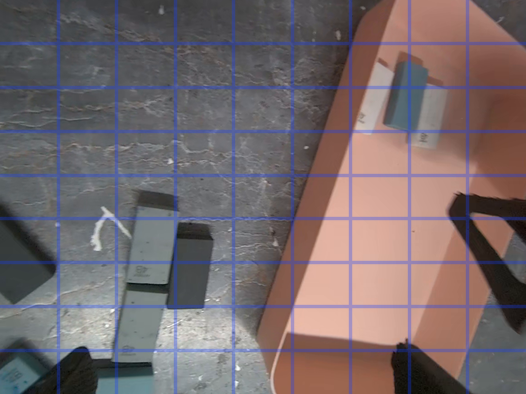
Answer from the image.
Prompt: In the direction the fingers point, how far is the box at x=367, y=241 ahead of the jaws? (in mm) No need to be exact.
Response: approximately 143 mm

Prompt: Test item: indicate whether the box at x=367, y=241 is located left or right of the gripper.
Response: right

